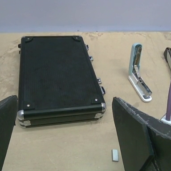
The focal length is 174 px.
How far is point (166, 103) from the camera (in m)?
0.51
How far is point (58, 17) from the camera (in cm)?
69.6
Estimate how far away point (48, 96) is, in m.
0.41
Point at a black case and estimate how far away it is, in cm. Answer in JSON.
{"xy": [59, 71], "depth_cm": 47.0}
